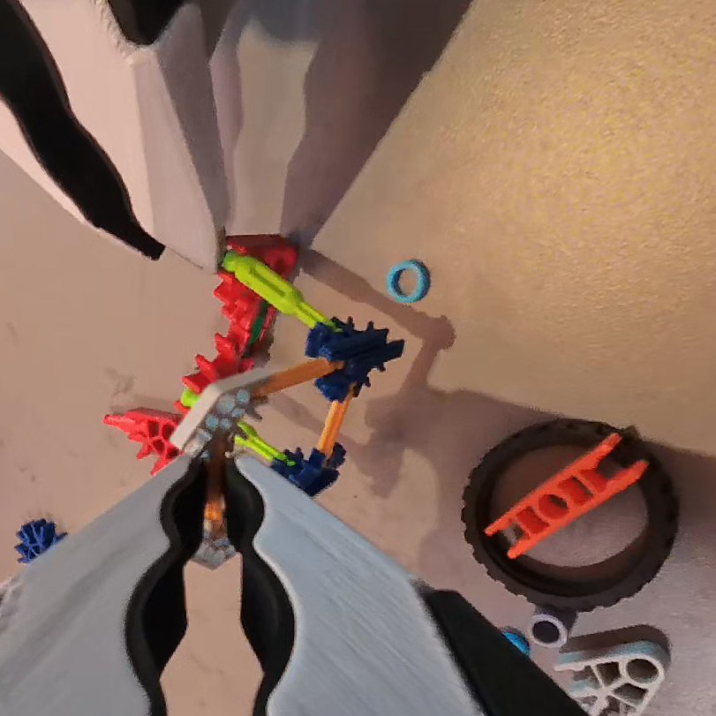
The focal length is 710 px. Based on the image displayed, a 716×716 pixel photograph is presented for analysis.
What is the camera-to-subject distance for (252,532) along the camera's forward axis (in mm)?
108

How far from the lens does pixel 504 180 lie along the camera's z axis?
170 mm

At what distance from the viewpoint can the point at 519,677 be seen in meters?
0.081

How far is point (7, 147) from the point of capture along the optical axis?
0.515ft

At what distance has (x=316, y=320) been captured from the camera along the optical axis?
0.553ft
